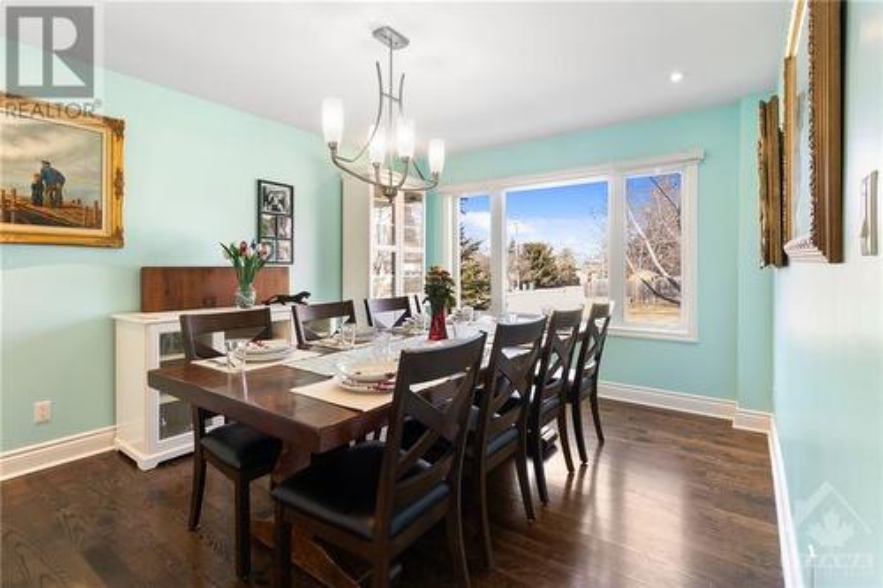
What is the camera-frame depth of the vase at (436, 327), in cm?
243.4
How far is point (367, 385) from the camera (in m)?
1.499
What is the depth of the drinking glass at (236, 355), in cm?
178.9
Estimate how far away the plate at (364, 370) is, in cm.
158.8
